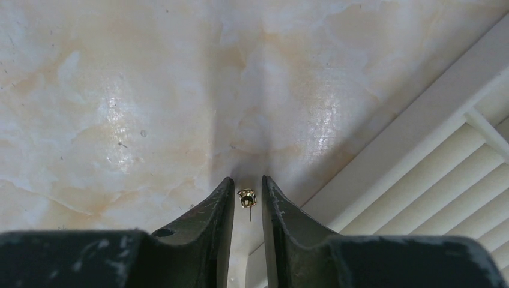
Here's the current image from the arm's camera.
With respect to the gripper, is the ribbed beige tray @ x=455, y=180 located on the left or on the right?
right
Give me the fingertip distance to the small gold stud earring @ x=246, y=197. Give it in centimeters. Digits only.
1.0
